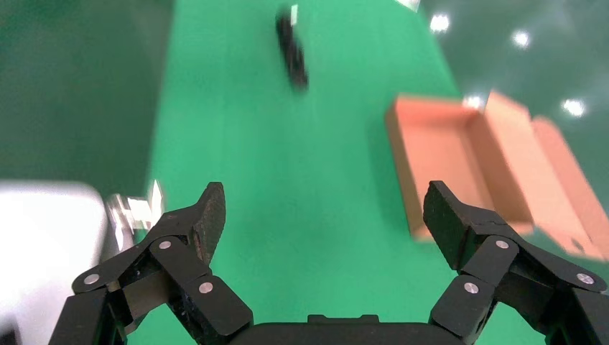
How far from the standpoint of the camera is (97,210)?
0.37 metres

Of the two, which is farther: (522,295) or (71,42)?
(71,42)

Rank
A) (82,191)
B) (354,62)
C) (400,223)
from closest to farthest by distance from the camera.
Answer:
1. (82,191)
2. (400,223)
3. (354,62)

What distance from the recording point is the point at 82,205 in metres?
0.37

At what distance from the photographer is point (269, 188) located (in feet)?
1.47

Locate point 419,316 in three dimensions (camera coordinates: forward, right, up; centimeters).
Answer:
(40.7, 14.8, -18.4)

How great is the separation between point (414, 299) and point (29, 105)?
59.1cm

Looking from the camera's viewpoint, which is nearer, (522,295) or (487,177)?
(522,295)

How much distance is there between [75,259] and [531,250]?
413 millimetres

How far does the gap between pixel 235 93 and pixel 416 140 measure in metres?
0.32

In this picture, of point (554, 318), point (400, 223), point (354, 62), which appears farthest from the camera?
point (354, 62)

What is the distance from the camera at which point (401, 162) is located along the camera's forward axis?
0.51m

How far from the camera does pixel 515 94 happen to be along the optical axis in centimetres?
65.3

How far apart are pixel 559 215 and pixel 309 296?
1.491ft

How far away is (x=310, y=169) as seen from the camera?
473 millimetres

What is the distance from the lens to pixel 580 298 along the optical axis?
7.9cm

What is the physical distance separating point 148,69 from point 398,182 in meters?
0.44

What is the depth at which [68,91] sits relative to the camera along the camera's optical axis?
1.487ft

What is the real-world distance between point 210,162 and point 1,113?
28.3 centimetres

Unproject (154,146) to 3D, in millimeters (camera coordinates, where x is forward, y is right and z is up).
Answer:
(440, -214, 41)

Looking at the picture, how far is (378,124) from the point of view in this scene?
0.54 metres

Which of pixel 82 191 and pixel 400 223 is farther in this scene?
pixel 400 223

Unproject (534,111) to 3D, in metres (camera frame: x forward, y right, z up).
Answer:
(0.639, 0.470, 0.132)
